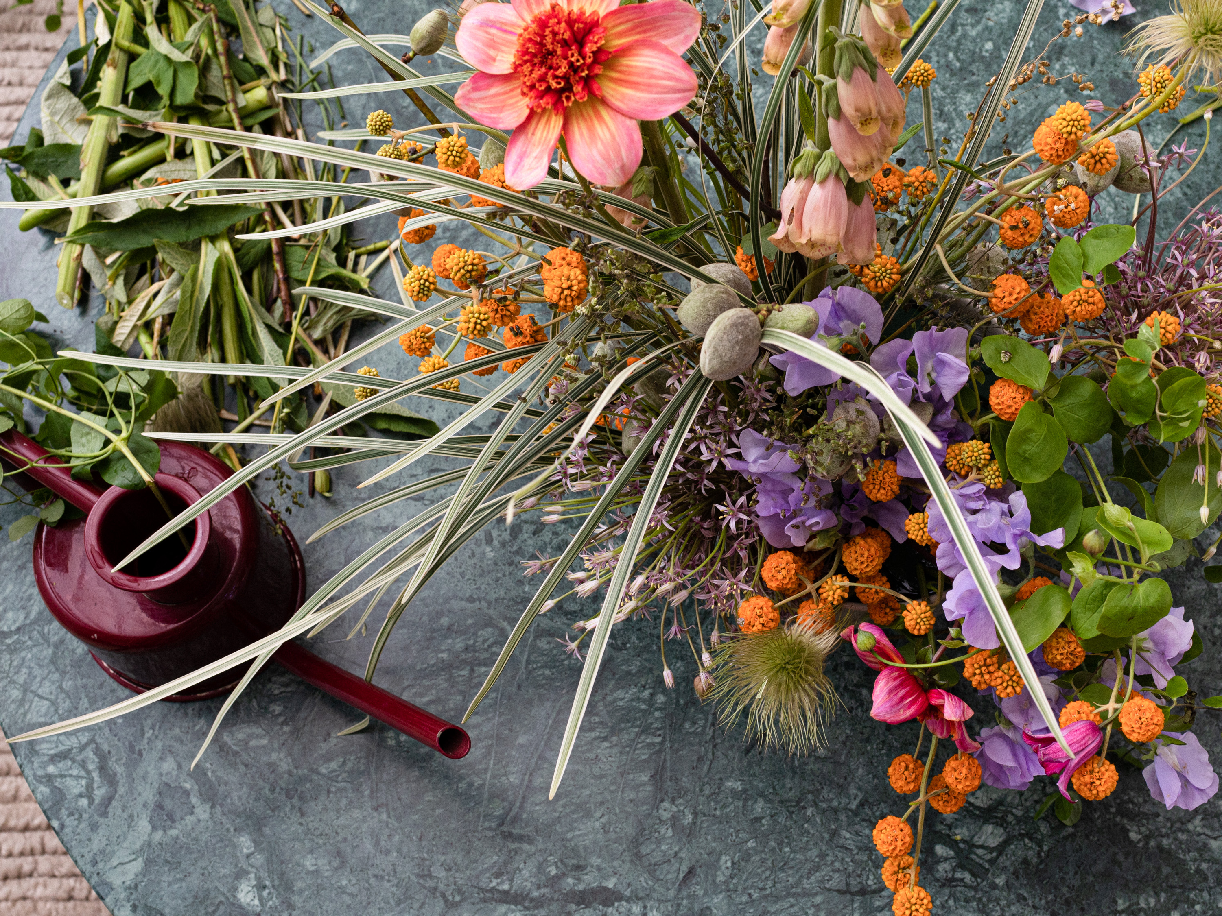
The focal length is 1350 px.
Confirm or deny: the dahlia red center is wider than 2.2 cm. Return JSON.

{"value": true}

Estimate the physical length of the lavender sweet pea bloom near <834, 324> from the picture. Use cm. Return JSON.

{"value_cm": 5.0}

